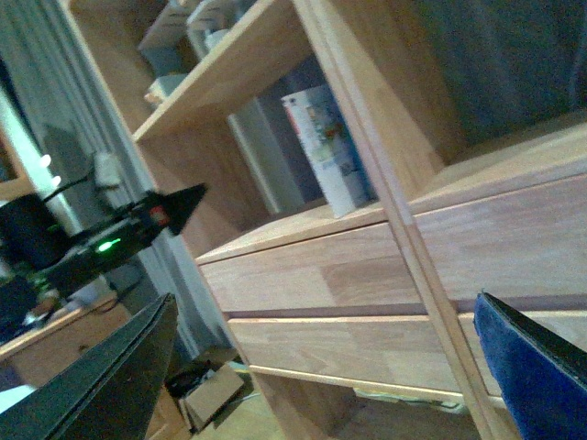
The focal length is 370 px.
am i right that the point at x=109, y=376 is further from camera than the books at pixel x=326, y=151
No
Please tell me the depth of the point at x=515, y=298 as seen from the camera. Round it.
44 centimetres
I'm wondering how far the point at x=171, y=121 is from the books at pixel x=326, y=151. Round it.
44 centimetres
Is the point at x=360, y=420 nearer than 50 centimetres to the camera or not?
No
